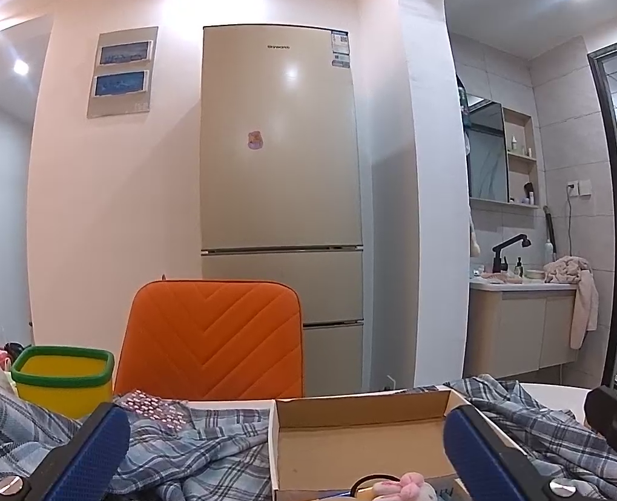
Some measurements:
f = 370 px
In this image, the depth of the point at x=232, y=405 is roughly 0.510 m.
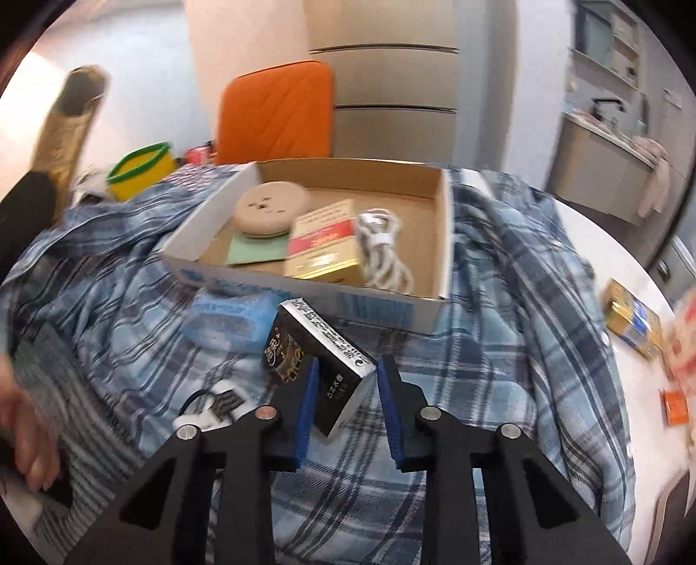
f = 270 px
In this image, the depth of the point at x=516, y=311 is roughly 0.175 m.
